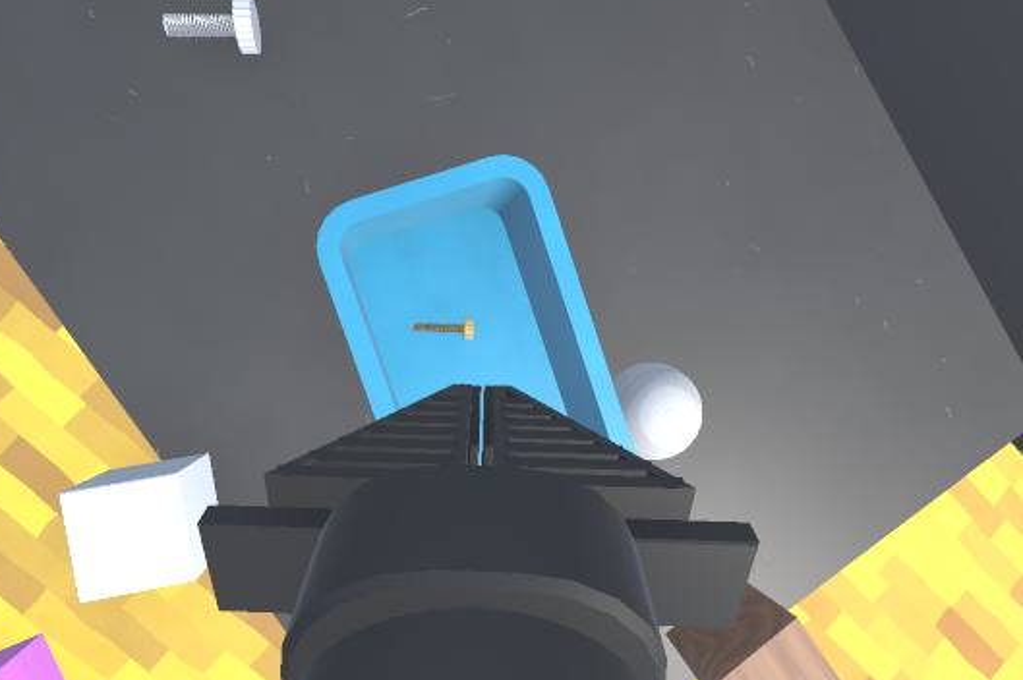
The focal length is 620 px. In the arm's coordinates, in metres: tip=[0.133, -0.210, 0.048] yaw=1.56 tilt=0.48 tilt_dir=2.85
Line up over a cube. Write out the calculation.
Cube: at (764, 675)
Going straight down, the gripper lands at: (450, 381)
Error right in the image ≈ 0.121 m
Error up in the image ≈ -0.109 m
Image right, in the arm's axes = (cos(yaw), sin(yaw)) = (cos(1.56), sin(1.56)) = (0.011, 1.000)
Image up, in the arm's axes = (-sin(yaw), cos(yaw)) = (-1.000, 0.011)
Move = error right × image right + error up × image up = 0.121 × (0.011, 1.000) + (-0.109) × (-1.000, 0.011) = (0.110, 0.120) m
Target = tip + move = (0.133, -0.210) + (0.110, 0.120) = (0.243, -0.090) m
Length of the move = √(0.110² + 0.120²) = 0.163 m
Lined up before moving (within 0.02 m)? 0.163 ≥ 0.02, so no
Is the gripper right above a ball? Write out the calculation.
Ball: at (658, 408)
Going straight down, the gripper lands at: (450, 381)
Error right in the image ≈ 0.075 m
Error up in the image ≈ -0.006 m
Image right, in the arm's axes = (cos(yaw), sin(yaw)) = (cos(1.56), sin(1.56)) = (0.011, 1.000)
Image up, in the arm's axes = (-sin(yaw), cos(yaw)) = (-1.000, 0.011)
Move = error right × image right + error up × image up = 0.075 × (0.011, 1.000) + (-0.006) × (-1.000, 0.011) = (0.007, 0.075) m
Target = tip + move = (0.133, -0.210) + (0.007, 0.075) = (0.140, -0.135) m
Length of the move = √(0.007² + 0.075²) = 0.075 m
Lined up (within 0.02 m)? 0.075 ≥ 0.02, so no
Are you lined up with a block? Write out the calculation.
Block: at (138, 526)
Going straight down, the gripper lands at: (450, 381)
Error right in the image ≈ -0.108 m
Error up in the image ≈ -0.049 m
Image right, in the arm's axes = (cos(yaw), sin(yaw)) = (cos(1.56), sin(1.56)) = (0.011, 1.000)
Image up, in the arm's axes = (-sin(yaw), cos(yaw)) = (-1.000, 0.011)
Move = error right × image right + error up × image up = -0.108 × (0.011, 1.000) + (-0.049) × (-1.000, 0.011) = (0.048, -0.109) m
Target = tip + move = (0.133, -0.210) + (0.048, -0.109) = (0.181, -0.319) m
Length of the move = √(0.048² + (-0.109)²) = 0.119 m
Lined up (within 0.02 m)? 0.119 ≥ 0.02, so no
